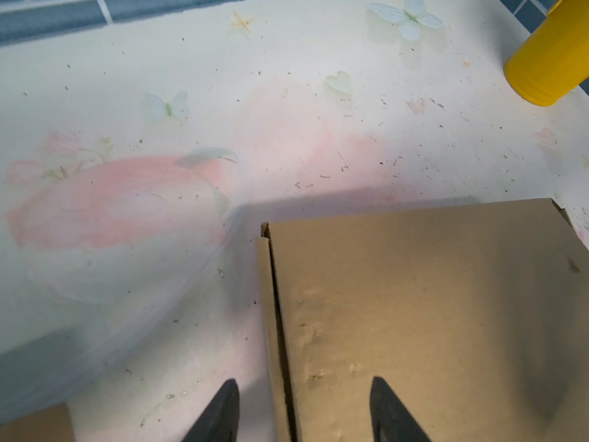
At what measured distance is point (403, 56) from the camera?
370 millimetres

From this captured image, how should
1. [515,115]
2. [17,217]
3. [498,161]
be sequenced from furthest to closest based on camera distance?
[515,115]
[498,161]
[17,217]

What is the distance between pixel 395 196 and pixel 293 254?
0.512ft

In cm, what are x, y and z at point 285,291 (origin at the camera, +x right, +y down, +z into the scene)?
(-0.6, 4.3, 16.5)

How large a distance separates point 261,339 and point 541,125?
18.32 inches

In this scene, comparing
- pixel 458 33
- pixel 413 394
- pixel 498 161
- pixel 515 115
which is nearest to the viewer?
pixel 413 394

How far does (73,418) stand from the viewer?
0.551 feet

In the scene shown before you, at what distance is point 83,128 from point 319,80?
9.82 inches

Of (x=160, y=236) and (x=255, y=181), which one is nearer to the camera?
(x=160, y=236)

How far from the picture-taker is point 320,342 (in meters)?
0.153

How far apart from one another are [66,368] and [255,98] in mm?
276

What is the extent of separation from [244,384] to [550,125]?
50.5 cm

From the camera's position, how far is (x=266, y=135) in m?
0.280

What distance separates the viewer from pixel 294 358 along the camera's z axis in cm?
14.7

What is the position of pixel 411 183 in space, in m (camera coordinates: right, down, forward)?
(0.131, -0.038, 0.289)

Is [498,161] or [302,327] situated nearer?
[302,327]

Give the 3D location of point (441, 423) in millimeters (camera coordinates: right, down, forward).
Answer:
(86, 110, 140)

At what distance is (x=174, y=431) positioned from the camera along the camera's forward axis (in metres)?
0.173

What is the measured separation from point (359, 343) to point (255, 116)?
0.770 feet

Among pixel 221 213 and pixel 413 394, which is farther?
pixel 221 213

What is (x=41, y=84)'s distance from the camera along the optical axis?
0.261m

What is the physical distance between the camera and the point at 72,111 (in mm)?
255

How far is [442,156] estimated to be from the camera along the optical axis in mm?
312
